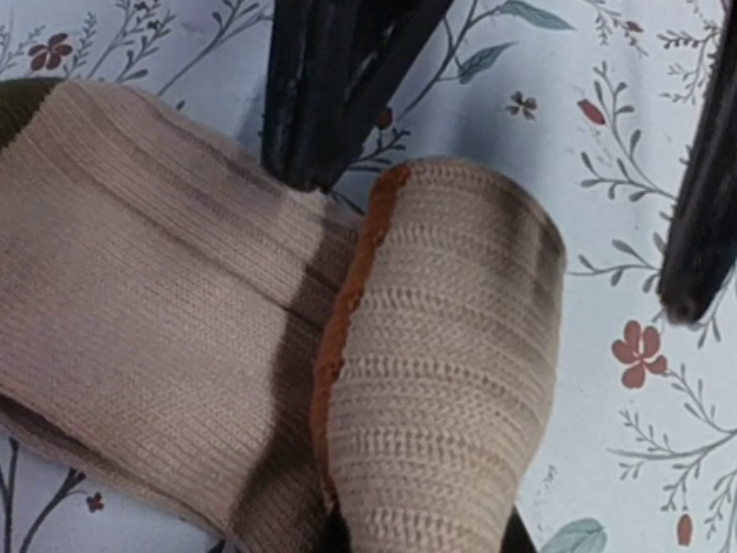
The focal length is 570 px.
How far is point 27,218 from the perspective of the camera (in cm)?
10.2

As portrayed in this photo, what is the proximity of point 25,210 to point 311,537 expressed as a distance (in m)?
0.085

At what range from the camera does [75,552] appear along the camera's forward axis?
0.318ft

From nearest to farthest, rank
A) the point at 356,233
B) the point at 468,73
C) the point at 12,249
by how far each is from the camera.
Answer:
the point at 12,249, the point at 356,233, the point at 468,73

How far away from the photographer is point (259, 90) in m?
0.145

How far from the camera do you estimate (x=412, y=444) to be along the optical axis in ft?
0.243

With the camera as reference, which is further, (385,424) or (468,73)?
(468,73)

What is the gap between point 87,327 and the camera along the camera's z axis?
100 millimetres

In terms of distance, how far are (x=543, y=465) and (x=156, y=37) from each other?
0.153 metres

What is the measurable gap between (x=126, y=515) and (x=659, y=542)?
0.123 metres

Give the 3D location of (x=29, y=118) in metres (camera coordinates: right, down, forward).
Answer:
(-0.075, -0.033, 0.106)

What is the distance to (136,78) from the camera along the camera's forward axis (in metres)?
0.140

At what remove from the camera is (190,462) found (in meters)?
0.098

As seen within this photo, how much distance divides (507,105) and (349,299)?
9.6 centimetres

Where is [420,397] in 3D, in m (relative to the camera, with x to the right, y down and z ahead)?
(0.007, 0.017, 0.078)

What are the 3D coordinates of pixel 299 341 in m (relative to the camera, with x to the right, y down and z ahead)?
(-0.014, 0.013, 0.112)

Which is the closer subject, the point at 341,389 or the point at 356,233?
the point at 341,389

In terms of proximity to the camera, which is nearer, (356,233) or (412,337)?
(412,337)

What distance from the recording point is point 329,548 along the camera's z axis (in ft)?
0.249

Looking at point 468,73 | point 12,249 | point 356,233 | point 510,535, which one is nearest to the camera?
point 510,535

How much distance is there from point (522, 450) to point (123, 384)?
71mm

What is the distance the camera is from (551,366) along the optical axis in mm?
90

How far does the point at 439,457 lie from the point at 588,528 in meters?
0.070
